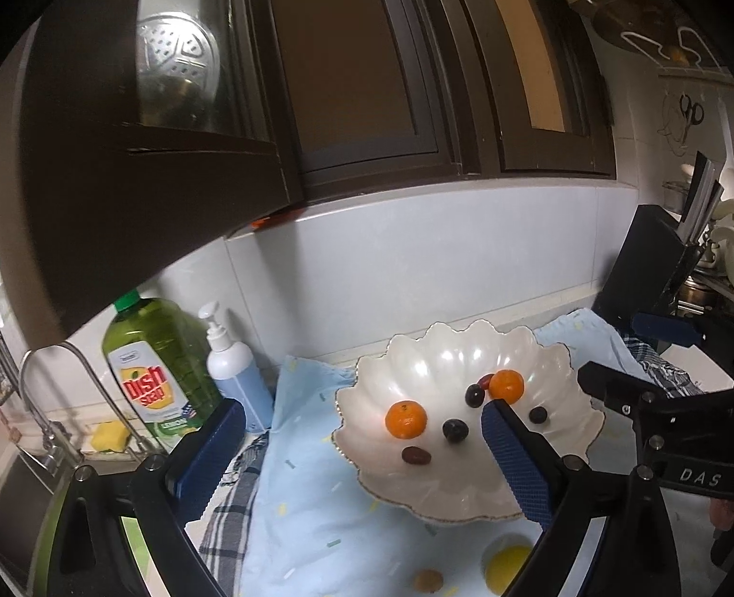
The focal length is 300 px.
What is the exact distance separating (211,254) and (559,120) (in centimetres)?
63.4

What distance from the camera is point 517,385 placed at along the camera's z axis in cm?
30.7

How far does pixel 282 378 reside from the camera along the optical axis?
373 millimetres

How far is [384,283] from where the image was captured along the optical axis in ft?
1.243

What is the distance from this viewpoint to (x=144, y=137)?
94 millimetres

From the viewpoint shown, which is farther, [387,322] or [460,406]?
[387,322]

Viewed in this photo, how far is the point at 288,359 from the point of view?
382 mm

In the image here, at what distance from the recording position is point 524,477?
0.067 meters

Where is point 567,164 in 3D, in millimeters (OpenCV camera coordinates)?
(382, -263, 425)

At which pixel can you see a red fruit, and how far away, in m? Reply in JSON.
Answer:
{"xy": [485, 380], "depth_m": 0.342}

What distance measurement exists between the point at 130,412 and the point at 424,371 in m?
0.510

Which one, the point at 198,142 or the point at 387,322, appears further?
the point at 387,322

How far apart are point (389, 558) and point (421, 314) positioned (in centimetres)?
30.8

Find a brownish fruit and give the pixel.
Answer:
[427, 580]

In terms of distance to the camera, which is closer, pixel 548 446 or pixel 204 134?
pixel 548 446

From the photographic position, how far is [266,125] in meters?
0.256

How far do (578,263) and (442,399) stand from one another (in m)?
0.355

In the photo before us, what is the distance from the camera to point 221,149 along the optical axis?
6.64 inches

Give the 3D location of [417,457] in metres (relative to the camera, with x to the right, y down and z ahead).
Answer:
(0.053, 0.162, 0.267)
